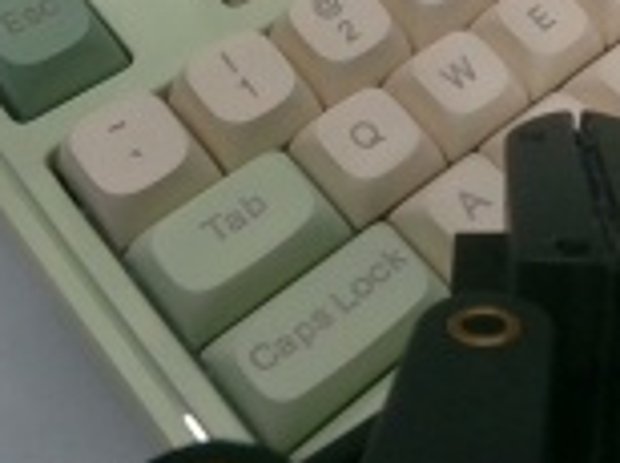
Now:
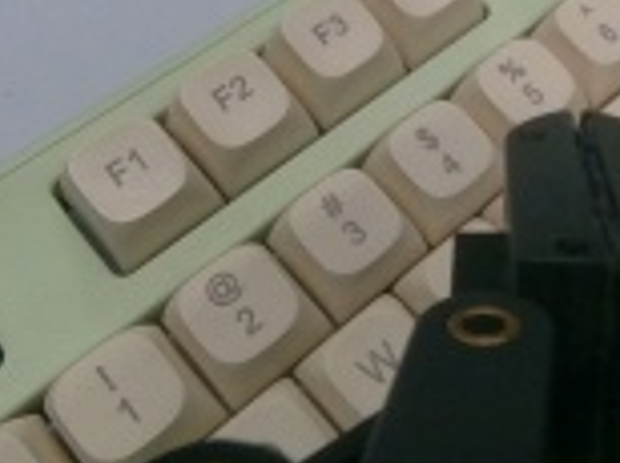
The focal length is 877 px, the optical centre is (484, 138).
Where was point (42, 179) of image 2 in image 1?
out of view
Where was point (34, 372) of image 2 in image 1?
[165, 63]
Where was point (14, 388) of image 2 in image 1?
[150, 71]
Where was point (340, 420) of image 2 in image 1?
[425, 116]
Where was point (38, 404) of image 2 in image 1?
[166, 89]
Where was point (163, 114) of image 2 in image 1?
out of view
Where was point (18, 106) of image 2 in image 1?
out of view
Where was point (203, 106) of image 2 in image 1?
out of view
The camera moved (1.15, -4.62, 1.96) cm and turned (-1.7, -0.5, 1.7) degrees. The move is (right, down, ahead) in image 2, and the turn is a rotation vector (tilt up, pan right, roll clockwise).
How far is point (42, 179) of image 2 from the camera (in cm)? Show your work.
In image 1: out of view, so can't triangulate
Estimated depth: about 13.5 cm
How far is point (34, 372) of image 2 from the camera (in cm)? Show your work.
In image 1: (165, 63)
Lens distortion: small
With the camera's turn undone = (165, 63) rotated by (1.7, 0.5, -1.7) degrees = (170, 46)
Parallax in y = 46 - 372 = -326 px
Pixels from centre = 46 - 138 = -92 px
Depth = (focal length * move down - pixels from centre * move ahead) / parallax = (877 * (-4.62) - (-92) * 1.96) / (-326) = (-4051.74 - (-180.32)) / (-326) = -3871.42 / (-326) = 11.9 cm
